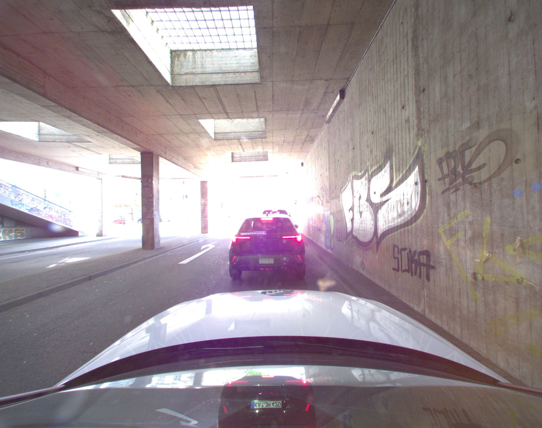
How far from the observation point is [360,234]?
15.7 feet

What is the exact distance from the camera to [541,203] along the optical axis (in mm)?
1563

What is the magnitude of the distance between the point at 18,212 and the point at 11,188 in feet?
5.19

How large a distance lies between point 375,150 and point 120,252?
927 cm

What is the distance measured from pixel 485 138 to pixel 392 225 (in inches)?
71.4

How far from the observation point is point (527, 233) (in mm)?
1641

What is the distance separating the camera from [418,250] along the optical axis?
2.86m

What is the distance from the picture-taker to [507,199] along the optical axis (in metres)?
1.78

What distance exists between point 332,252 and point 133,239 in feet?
44.6

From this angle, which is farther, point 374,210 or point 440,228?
point 374,210

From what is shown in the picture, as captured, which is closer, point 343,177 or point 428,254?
point 428,254

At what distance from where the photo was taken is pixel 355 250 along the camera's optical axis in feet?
16.8

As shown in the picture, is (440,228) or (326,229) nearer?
(440,228)

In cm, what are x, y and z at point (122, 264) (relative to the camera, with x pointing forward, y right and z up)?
(603, -452, -151)

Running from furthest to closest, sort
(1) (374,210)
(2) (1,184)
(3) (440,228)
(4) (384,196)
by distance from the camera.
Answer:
1. (2) (1,184)
2. (1) (374,210)
3. (4) (384,196)
4. (3) (440,228)

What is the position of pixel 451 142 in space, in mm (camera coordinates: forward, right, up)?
(2325, 2032, 796)

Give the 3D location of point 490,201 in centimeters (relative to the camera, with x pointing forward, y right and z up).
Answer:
(193, 206, 10)

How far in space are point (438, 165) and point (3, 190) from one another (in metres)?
19.2

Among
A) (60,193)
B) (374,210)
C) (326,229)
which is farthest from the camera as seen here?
(60,193)

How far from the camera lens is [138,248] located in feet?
29.0

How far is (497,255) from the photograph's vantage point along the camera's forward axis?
6.13 feet

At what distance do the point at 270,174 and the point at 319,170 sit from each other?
888cm

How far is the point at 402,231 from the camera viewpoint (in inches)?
128
